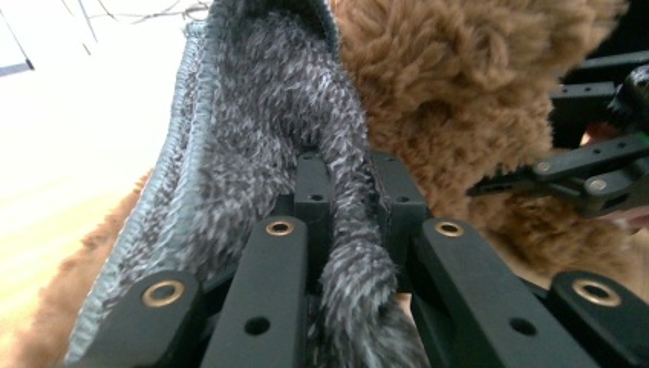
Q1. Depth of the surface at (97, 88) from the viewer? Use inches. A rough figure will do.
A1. 12 in

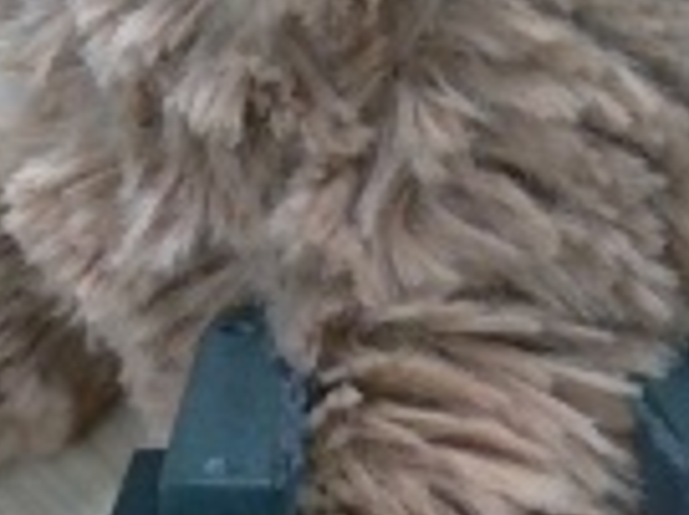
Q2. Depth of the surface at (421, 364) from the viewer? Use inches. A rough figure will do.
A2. 3 in

